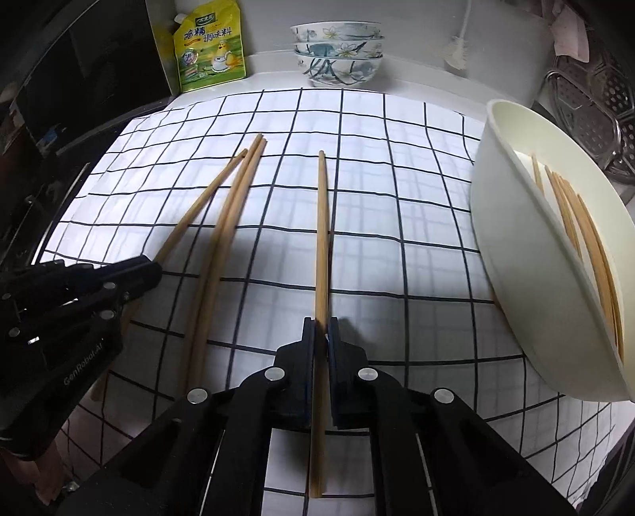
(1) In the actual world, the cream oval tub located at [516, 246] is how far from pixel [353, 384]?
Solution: ~0.107m
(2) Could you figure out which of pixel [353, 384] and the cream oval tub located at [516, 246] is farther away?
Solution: The cream oval tub located at [516, 246] is more distant.
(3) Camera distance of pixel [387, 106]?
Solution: Maybe 0.216m.
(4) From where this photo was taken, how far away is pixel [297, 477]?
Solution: 0.090m or so.
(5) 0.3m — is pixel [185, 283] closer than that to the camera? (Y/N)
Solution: Y
